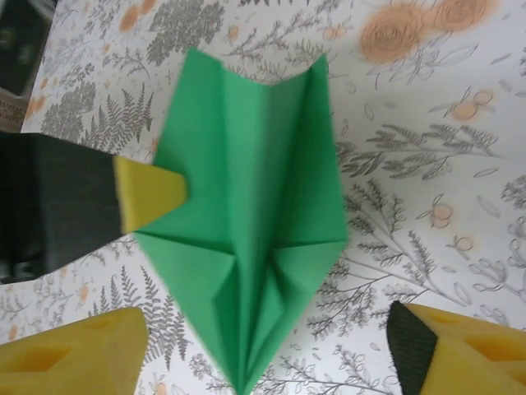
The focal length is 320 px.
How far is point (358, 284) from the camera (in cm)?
19.5
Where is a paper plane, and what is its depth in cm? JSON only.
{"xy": [255, 214], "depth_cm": 13.7}
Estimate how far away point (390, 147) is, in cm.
20.2
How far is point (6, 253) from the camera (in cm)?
13.0
